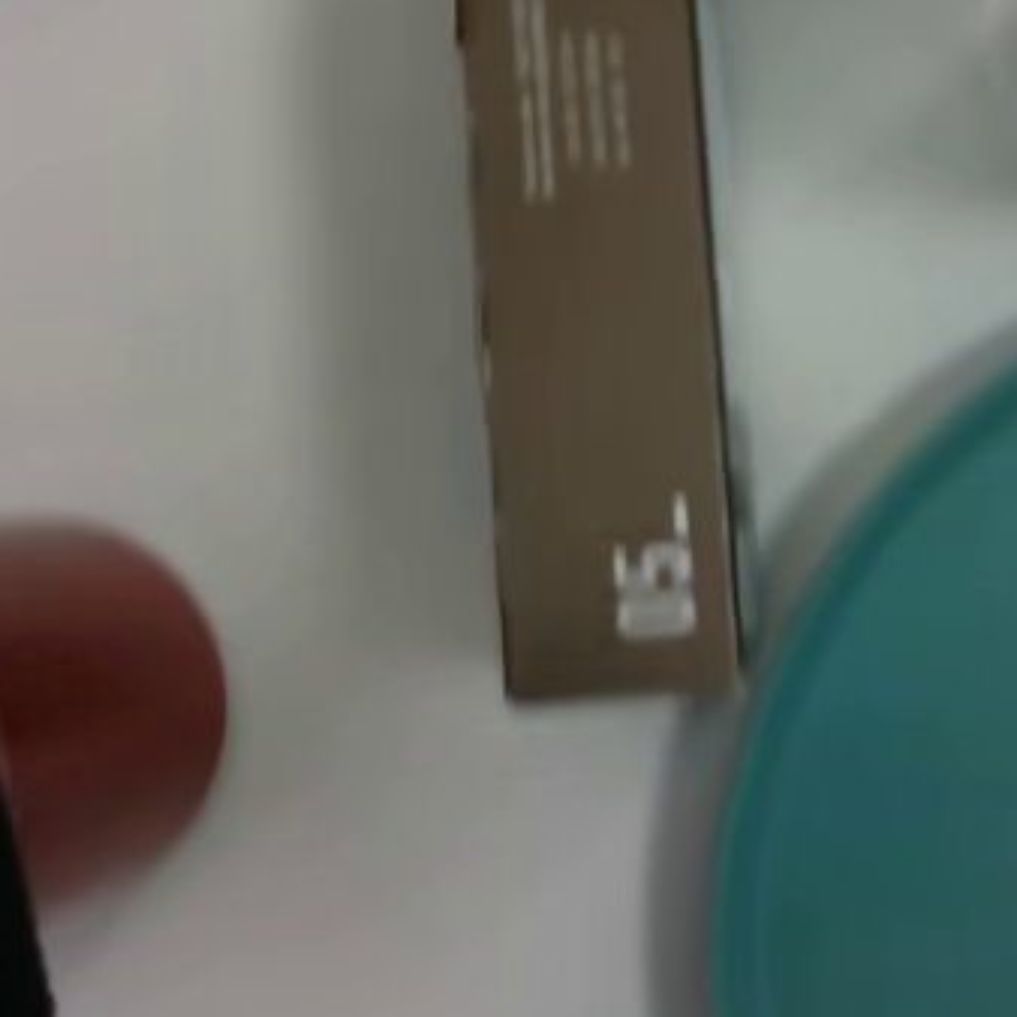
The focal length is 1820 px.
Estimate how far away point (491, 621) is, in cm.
30.4
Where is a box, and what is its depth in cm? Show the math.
Position in the image: (600, 166)
Edges: (472, 180), (709, 163)
Size in the image = sqrt((709 - 472)^2 + (180 - 163)^2) = 238 px
Actual size: about 3.3 cm
Depth = focal length * actual size / size in the image = 1820 * 3.3 / 238 = 25.2 cm
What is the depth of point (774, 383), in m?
0.308
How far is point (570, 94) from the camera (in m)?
0.249
